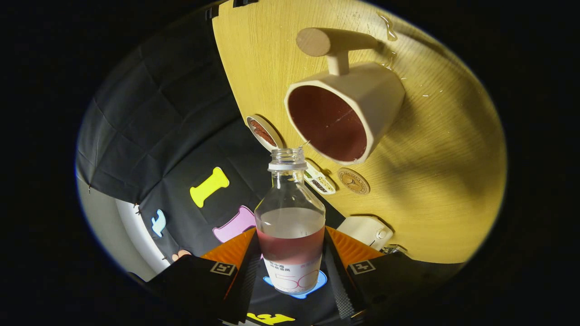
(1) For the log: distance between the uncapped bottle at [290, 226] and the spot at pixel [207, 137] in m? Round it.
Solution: 1.12 m
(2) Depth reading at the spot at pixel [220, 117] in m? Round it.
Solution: 0.91 m
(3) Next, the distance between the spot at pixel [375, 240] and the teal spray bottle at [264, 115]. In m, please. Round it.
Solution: No teal spray bottle visible
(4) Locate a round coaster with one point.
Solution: [352, 180]
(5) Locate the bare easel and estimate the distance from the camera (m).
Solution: No bare easel visible
